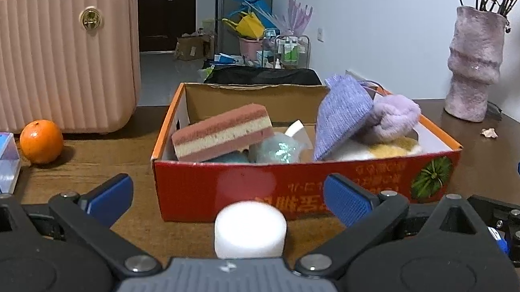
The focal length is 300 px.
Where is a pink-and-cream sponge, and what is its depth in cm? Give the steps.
Pixel: (226, 136)
Edge pixels: (174, 151), (269, 118)
Size in pixels = sqrt((269 - 174)^2 + (151 - 118)^2) = 101 px
Real size: about 9.8 cm
Depth = focal length * real size / size in pixels = 300 * 9.8 / 101 = 29.1 cm
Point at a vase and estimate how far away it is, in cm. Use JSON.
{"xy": [476, 67], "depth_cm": 44.9}
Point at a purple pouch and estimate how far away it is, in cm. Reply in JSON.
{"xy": [343, 115], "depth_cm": 29.2}
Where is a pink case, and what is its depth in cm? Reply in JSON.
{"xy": [47, 54], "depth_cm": 35.5}
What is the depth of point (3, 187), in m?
0.251
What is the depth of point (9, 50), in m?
0.340
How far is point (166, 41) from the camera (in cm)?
458.1
